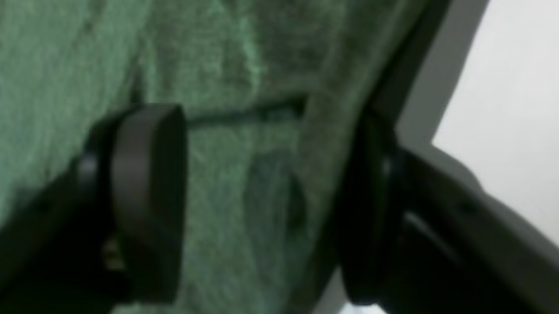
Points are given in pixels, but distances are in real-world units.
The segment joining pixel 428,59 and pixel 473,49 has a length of 12 mm.
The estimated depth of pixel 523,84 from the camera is 99 mm.
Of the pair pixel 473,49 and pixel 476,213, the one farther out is pixel 473,49.
